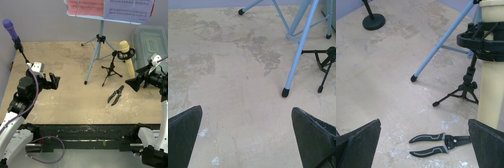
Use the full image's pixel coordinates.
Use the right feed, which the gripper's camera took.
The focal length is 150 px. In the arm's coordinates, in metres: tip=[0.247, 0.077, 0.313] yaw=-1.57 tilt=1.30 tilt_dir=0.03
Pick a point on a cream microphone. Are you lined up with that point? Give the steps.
Cream microphone: pixel (494, 91)
Spot straight below the gripper: (434, 160)
Gap right in the image ≈ 0.090 m
Gap up in the image ≈ 0.053 m
Image right, in the arm's axes = (cos(yaw), sin(yaw)) = (cos(-1.57), sin(-1.57)) = (0.001, -1.000)
Image up, in the arm's axes = (-sin(yaw), cos(yaw)) = (1.000, 0.001)
Move = gap right · image right + gap up · image up = 0.090 · (0.001, -1.000) + 0.053 · (1.000, 0.001) = (0.053, -0.090) m
Goal = tip + move = (0.247, 0.077) + (0.053, -0.090) = (0.300, -0.013) m
Distance to move = √(0.053² + (-0.090)²) = 0.104 m
Lined up (within 0.02 m)? 0.104 ≥ 0.02, so no
